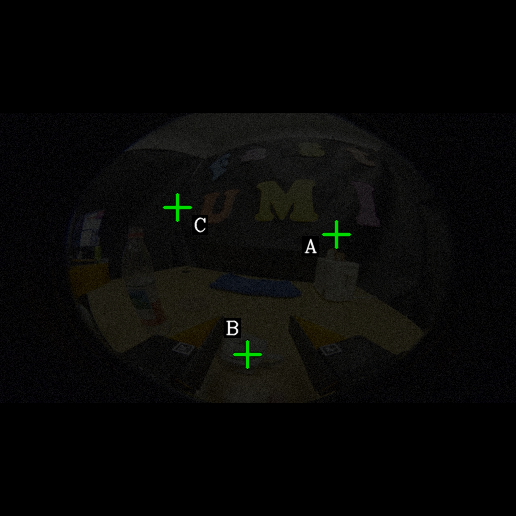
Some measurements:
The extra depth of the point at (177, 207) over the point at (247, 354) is 95.4 cm.
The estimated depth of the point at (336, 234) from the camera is 57.7 cm.
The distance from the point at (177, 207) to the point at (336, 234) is 144.8 cm.
